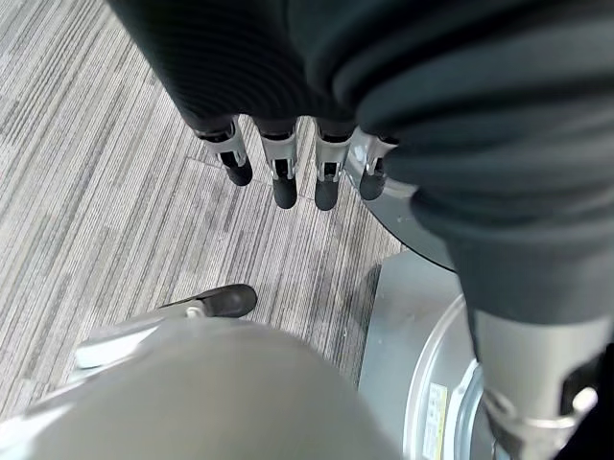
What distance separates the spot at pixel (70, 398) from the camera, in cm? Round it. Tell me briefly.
Along the camera's viewing axis, the spot at pixel (70, 398) is 18 cm out.

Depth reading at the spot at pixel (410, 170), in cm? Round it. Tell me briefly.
The spot at pixel (410, 170) sits 6 cm from the camera.

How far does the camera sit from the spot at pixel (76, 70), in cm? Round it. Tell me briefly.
In this image, the depth of the spot at pixel (76, 70) is roughly 55 cm.

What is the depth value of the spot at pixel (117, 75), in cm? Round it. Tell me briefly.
Measured from the camera, the spot at pixel (117, 75) is 57 cm away.

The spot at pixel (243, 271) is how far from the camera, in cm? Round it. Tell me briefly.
The spot at pixel (243, 271) lies at roughly 57 cm from the camera.

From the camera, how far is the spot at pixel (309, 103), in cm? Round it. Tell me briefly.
Measured from the camera, the spot at pixel (309, 103) is 8 cm away.

